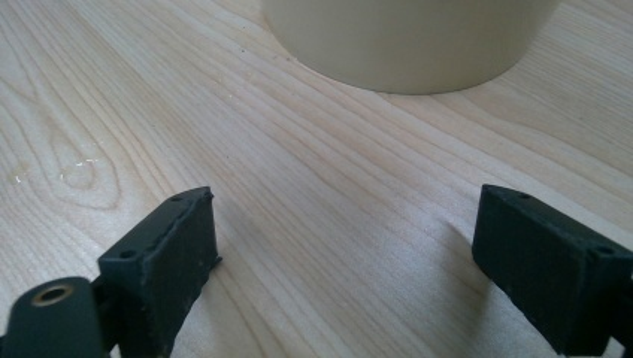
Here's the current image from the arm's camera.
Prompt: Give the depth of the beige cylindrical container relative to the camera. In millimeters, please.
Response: The depth is 116 millimetres.

